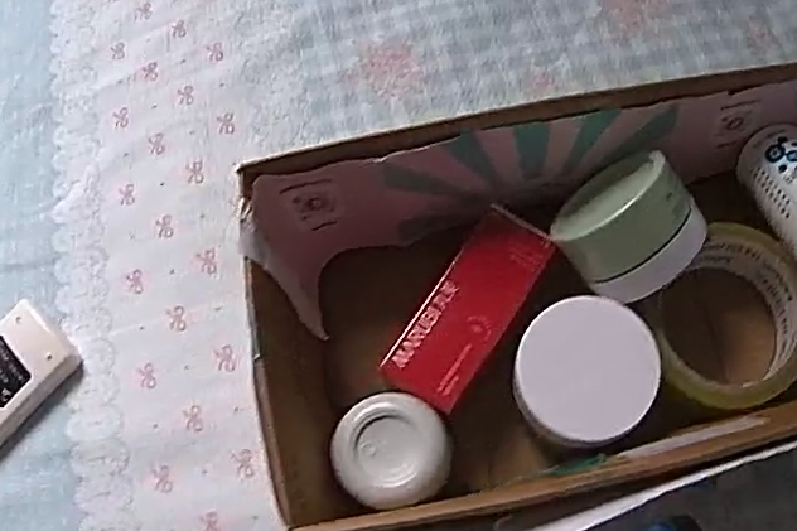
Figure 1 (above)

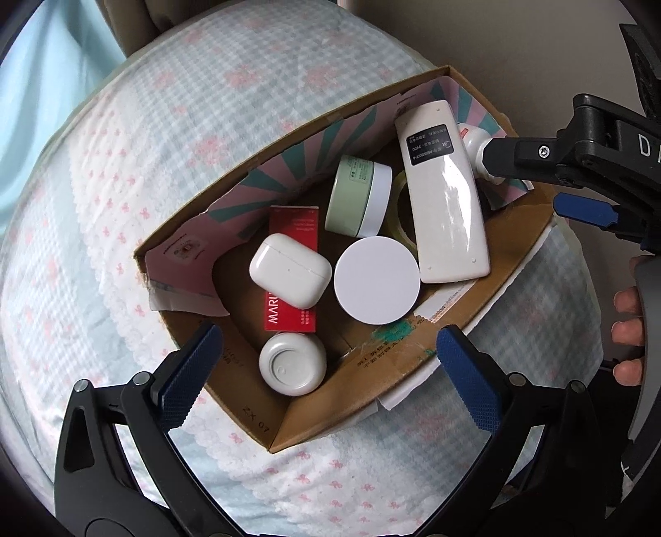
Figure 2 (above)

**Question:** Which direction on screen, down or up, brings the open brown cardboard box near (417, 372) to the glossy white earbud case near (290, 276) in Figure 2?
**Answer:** up

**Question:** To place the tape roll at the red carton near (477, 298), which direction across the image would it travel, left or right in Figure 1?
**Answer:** left

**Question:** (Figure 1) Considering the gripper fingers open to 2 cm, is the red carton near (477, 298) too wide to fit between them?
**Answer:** yes

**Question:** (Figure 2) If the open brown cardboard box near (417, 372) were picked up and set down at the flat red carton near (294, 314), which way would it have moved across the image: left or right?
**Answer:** left

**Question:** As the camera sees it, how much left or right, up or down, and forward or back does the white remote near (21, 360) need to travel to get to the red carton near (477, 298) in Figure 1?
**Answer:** 25.3 cm to the right, 3.7 cm up, 7.9 cm back

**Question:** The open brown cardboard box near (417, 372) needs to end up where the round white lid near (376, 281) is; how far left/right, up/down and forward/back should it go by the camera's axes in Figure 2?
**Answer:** 2.1 cm to the left, 5.6 cm up, 4.3 cm forward

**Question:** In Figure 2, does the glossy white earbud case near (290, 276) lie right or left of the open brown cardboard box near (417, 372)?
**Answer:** left

